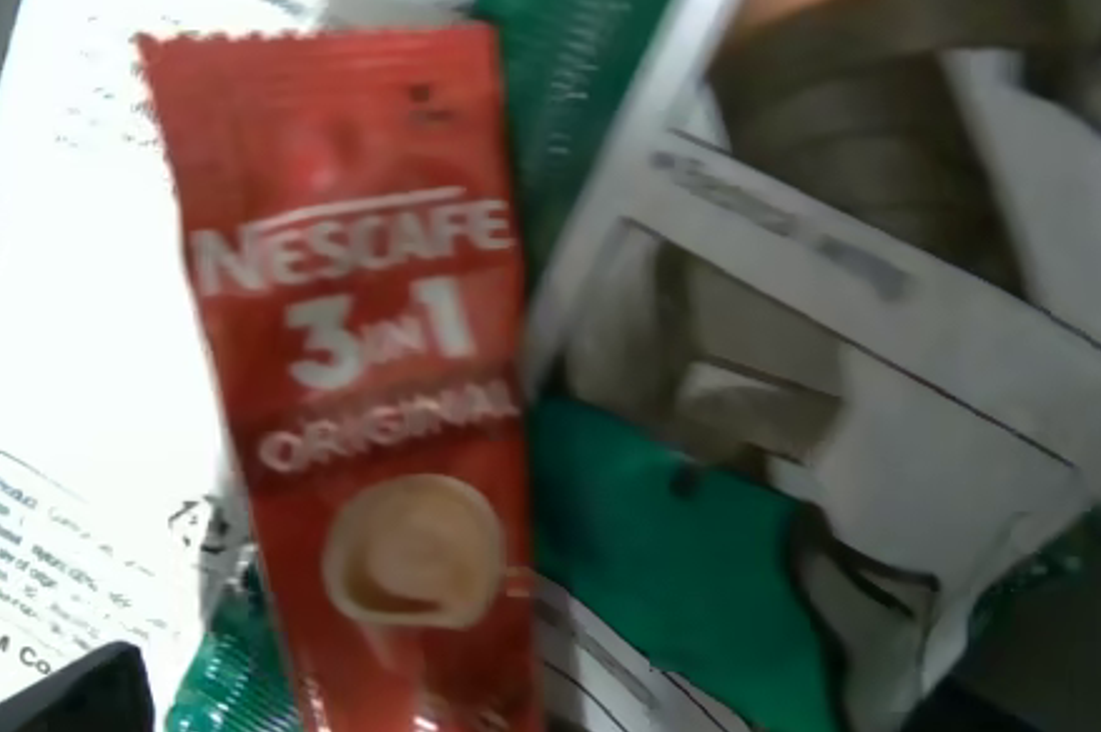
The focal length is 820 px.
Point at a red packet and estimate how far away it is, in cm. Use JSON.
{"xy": [334, 129], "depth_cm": 7.9}
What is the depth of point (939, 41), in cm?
7.7
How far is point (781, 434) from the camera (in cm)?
8.5
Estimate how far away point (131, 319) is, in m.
0.105
